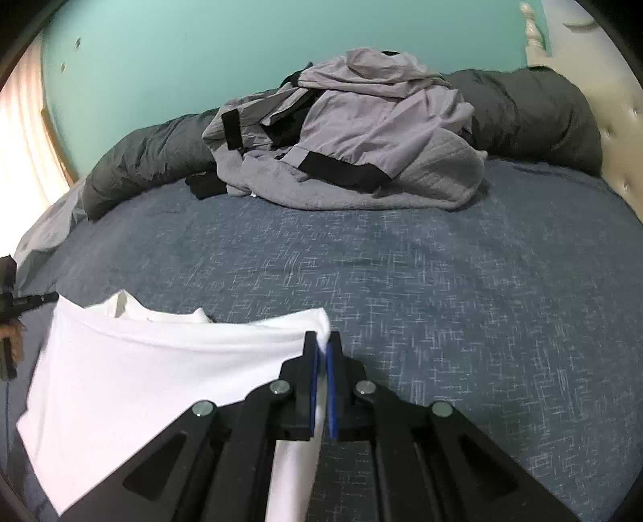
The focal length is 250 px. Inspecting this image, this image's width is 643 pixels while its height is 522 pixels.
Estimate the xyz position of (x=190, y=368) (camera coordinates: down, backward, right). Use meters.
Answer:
(0.073, -0.162, -0.101)

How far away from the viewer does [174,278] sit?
1.001ft

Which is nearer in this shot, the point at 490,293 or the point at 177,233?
the point at 490,293

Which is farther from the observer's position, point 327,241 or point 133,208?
point 133,208

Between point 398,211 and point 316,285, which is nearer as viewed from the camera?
point 316,285

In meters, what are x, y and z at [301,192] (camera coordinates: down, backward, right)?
(-0.127, -0.369, -0.030)

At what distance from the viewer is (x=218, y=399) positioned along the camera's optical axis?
0.14m

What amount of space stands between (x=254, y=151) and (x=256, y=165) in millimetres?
75

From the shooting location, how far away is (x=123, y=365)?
0.588ft

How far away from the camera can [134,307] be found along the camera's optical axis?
0.875 feet

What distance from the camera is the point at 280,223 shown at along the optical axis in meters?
0.35

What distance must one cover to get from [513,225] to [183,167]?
0.78 metres

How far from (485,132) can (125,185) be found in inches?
41.71

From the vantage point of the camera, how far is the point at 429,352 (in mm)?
173

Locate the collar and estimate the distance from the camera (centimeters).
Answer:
[125,307], 27.0 centimeters

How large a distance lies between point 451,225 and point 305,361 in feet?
0.89

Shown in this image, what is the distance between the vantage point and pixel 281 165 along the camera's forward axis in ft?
1.33

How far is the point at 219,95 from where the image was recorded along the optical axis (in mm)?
700
